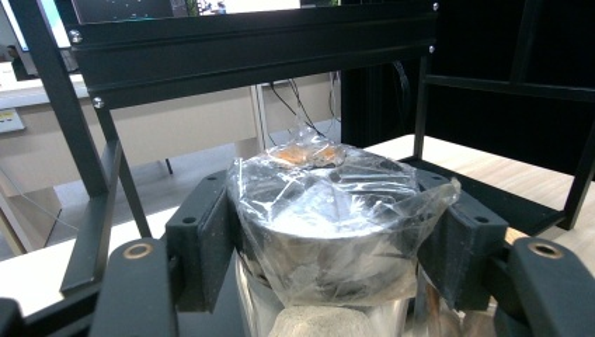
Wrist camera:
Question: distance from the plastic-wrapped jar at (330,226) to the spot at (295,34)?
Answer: about 27.9 cm

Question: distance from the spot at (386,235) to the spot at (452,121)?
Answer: about 126.5 cm

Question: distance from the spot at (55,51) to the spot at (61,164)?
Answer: about 146.7 cm

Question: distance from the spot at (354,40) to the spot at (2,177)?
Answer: about 153.1 cm

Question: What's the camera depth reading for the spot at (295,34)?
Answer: about 30.6 cm

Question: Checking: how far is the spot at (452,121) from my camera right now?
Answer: about 117.5 cm

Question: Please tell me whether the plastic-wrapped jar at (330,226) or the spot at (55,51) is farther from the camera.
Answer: the spot at (55,51)

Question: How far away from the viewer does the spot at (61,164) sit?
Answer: about 129.7 cm

